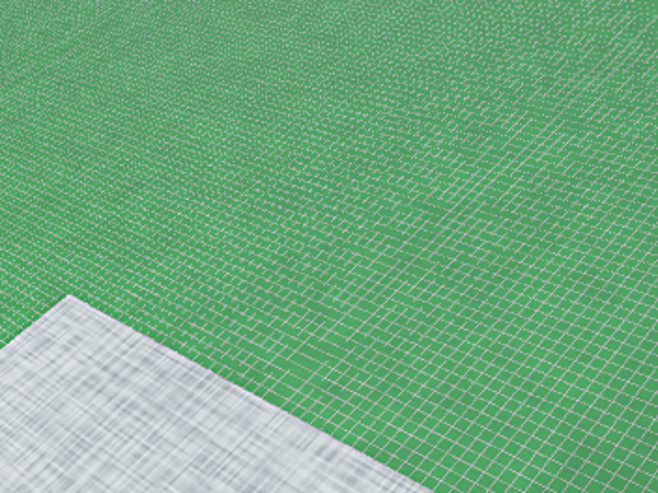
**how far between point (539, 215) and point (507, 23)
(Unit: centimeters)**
66.0 centimeters.

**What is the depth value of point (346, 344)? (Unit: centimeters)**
148.2 centimeters.

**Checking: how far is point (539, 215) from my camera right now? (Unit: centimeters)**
160.2 centimeters.

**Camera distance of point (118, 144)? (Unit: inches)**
83.5 inches.

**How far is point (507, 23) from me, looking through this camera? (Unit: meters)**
2.108 meters.

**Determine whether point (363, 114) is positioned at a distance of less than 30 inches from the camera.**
Nope.

